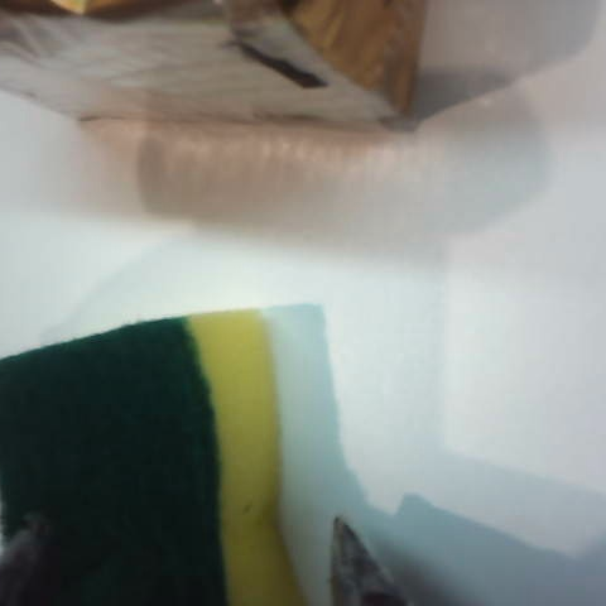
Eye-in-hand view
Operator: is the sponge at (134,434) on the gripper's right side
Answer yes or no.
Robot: No
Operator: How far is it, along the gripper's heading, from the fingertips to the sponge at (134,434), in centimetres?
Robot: Approx. 2.3 centimetres
